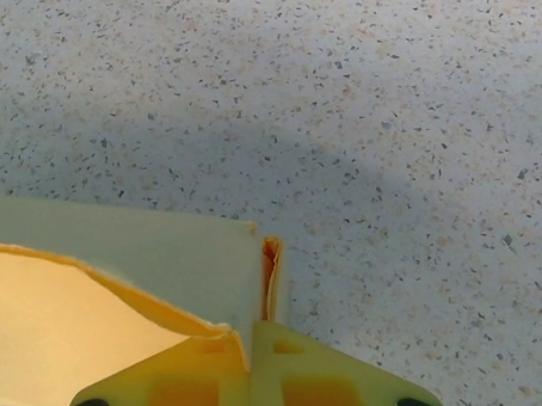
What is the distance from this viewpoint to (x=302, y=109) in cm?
22.8

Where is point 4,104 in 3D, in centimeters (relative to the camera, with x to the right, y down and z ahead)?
(-14.3, -5.2, 23.8)

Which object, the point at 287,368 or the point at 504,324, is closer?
the point at 287,368

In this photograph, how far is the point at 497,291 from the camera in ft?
0.647

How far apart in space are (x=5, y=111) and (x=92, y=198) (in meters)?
0.075

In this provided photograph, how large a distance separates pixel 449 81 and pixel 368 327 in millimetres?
124

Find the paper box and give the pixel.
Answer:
(2, 325)

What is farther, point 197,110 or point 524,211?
point 197,110

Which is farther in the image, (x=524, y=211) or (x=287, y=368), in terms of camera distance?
(x=524, y=211)

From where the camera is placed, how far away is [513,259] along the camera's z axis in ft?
0.658

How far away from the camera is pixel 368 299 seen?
7.82 inches

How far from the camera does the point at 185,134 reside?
0.227 meters

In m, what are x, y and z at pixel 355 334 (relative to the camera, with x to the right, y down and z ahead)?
(0.034, 0.053, 0.194)

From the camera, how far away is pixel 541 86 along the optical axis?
0.225m

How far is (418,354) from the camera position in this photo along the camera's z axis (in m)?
0.191

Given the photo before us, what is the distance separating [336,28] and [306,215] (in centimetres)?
10.3

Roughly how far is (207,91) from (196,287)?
174 mm

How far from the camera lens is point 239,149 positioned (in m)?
0.223
